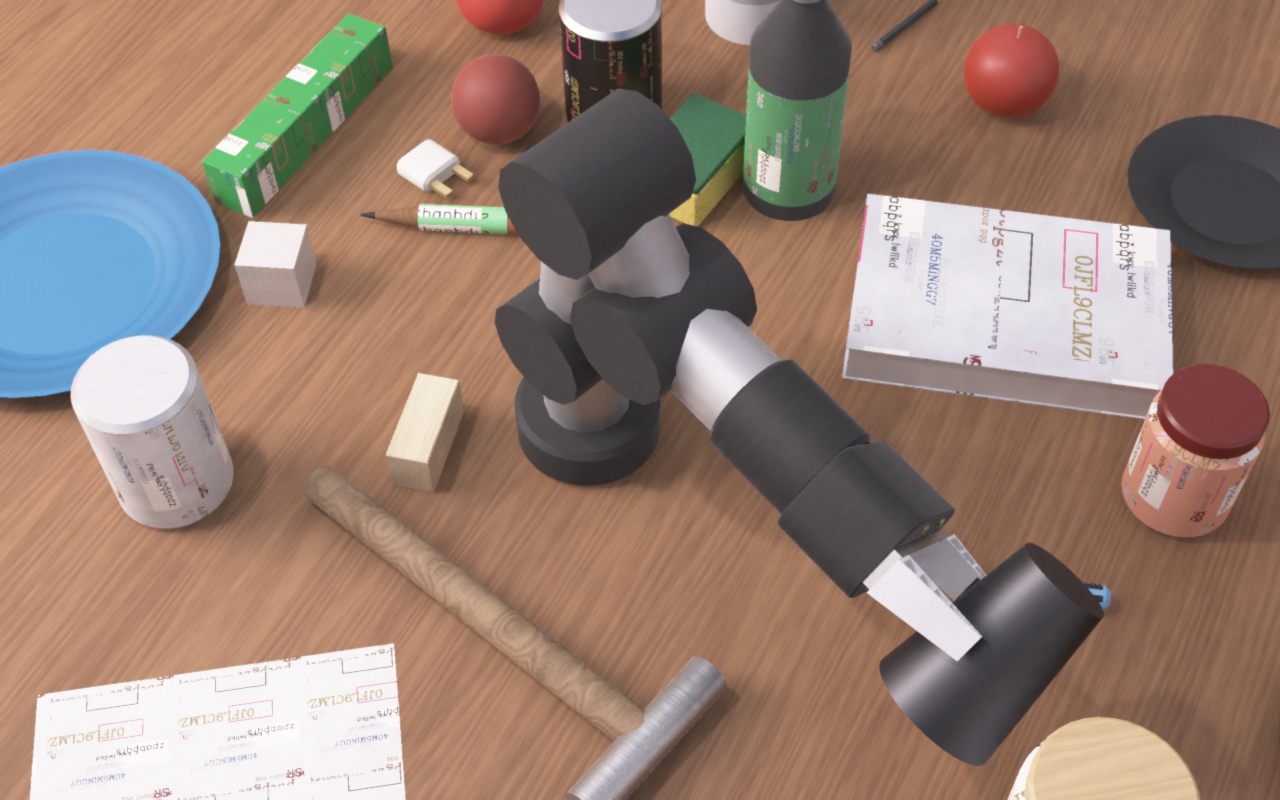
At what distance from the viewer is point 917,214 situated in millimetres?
1129

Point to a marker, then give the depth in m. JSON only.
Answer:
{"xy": [449, 218], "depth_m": 1.155}

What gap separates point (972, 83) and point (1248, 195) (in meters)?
0.217

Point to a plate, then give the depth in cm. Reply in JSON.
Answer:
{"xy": [1212, 187], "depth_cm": 118.1}

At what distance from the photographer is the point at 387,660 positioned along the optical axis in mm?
959

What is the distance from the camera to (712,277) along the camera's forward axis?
0.883m

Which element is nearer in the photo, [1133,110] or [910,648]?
[910,648]

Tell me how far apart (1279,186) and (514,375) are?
1.903 feet

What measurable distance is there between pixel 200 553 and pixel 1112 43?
806 mm

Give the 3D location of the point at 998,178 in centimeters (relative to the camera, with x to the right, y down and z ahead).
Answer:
(26.7, -16.5, 119.5)

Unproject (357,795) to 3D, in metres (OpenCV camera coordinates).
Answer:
(-0.160, 0.224, 0.908)

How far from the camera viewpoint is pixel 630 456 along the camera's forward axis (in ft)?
3.341

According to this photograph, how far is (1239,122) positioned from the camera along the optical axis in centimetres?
120.6

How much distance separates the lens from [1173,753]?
2.526 ft

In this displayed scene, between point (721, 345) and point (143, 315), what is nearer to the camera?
point (721, 345)

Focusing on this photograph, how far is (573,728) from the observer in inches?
36.66

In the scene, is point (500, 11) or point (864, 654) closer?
point (864, 654)

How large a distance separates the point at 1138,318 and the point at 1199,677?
25.0 centimetres

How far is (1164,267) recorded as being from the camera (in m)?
1.096
